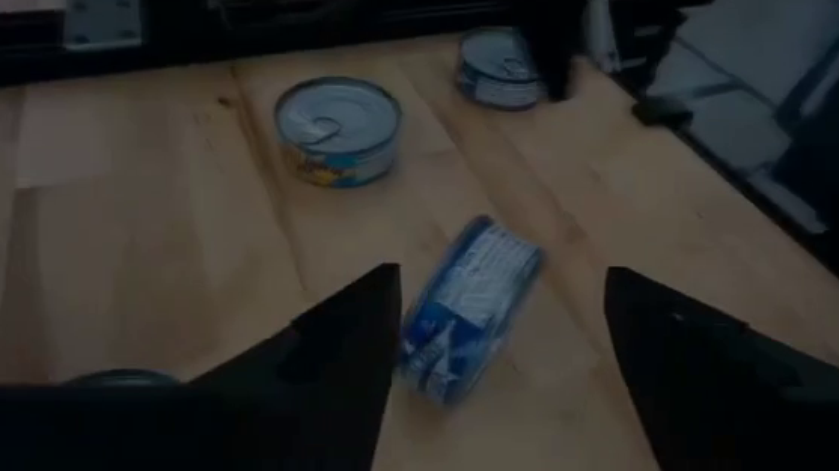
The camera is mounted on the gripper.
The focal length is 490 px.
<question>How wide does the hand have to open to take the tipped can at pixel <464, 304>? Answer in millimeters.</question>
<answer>37 mm or so.</answer>
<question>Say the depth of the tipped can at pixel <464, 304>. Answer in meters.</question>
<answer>0.193 m from the camera.</answer>
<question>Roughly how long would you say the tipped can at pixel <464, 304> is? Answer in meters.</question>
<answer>Maybe 0.075 m.</answer>
